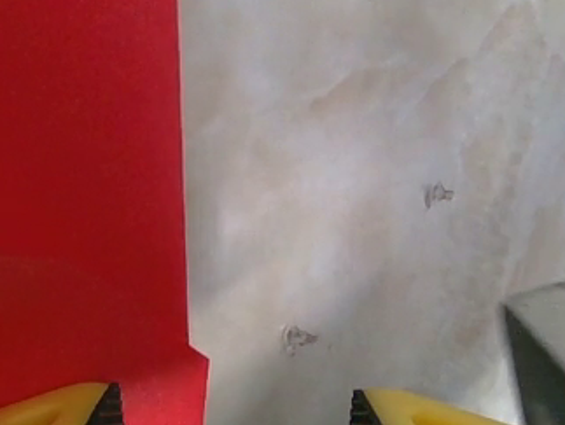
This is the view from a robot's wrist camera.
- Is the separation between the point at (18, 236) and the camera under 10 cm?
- Yes
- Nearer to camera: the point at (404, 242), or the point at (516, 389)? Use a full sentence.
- Of the point at (404, 242) and the point at (516, 389), the lower depth value goes to the point at (516, 389).
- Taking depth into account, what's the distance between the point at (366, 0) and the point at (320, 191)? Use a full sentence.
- Taking depth into account, the point at (366, 0) and the point at (320, 191) are 3.5 cm apart.
